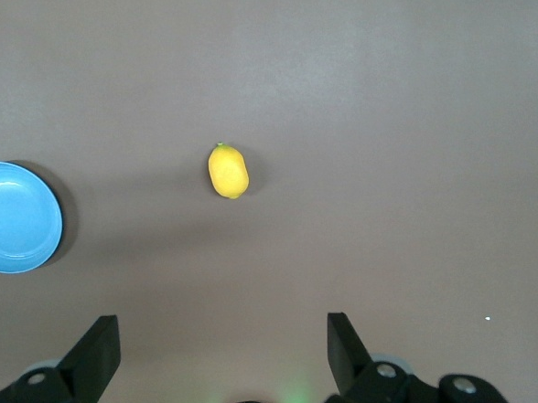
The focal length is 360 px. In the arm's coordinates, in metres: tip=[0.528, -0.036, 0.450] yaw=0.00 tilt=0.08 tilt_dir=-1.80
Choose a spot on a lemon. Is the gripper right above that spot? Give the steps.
Lemon: pixel (227, 171)
Where the gripper would land: (242, 179)
Offset right in the image ≈ -0.023 m
Offset up in the image ≈ 0.013 m
Image right, in the arm's axes = (cos(yaw), sin(yaw)) = (cos(0.00), sin(0.00)) = (1.000, 0.000)
Image up, in the arm's axes = (-sin(yaw), cos(yaw)) = (0.000, 1.000)
Move = offset right * image right + offset up * image up = -0.023 * (1.000, 0.000) + 0.013 * (0.000, 1.000) = (-0.023, 0.013) m
New position = tip + move = (0.528, -0.036) + (-0.023, 0.013) = (0.505, -0.023) m
Length of the move = sqrt((-0.023)^2 + 0.013^2) = 0.026 m
Lined up (within 0.02 m)? 0.026 >= 0.02, so no
